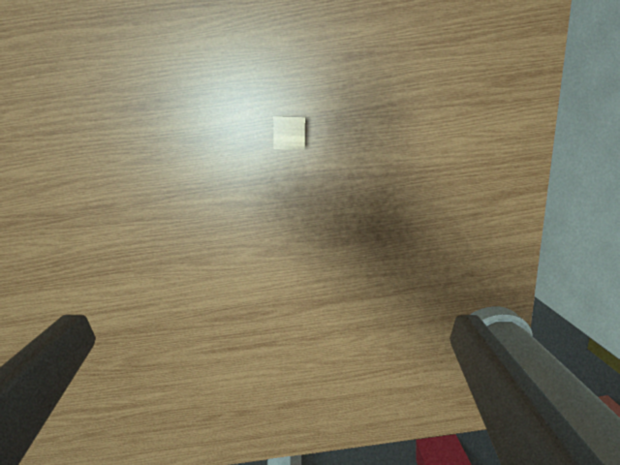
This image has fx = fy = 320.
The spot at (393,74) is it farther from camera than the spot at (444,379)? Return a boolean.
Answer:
false
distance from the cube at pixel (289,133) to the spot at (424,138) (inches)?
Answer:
5.4 inches
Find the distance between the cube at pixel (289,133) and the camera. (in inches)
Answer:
11.2 inches
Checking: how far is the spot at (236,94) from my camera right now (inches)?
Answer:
11.7 inches
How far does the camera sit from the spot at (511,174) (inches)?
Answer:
13.2 inches
